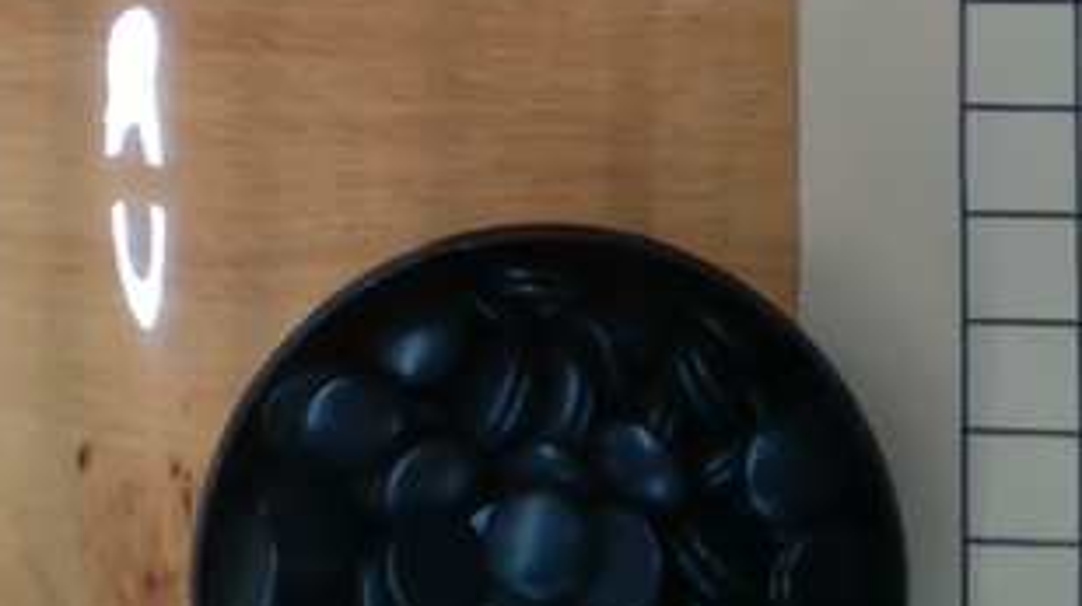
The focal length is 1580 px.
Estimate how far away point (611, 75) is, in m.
0.34
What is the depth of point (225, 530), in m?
0.29
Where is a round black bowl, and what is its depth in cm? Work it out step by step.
Position in the image: (642, 341)
Edge pixels: (213, 456), (895, 498)
Span in the image = √((895 − 213)² + (498 − 456)²) = 683 px
Real span ≈ 12.6 cm
Depth = focal length × real span / span in the image = 1580 × 12.6 / 683 = 29.1 cm
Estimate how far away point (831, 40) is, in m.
0.34
